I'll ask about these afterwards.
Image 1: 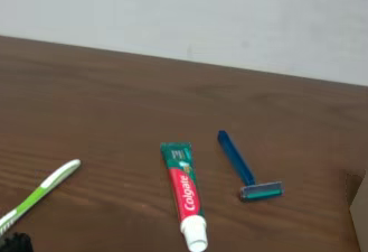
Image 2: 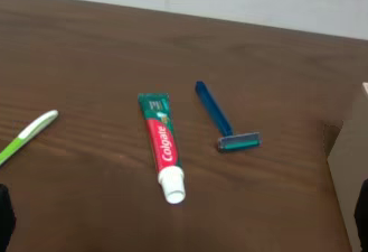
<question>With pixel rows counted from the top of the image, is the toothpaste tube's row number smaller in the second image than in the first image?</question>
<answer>Yes.</answer>
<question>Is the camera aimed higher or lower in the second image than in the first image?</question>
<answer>Lower.</answer>
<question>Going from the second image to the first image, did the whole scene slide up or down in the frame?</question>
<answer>Down.</answer>
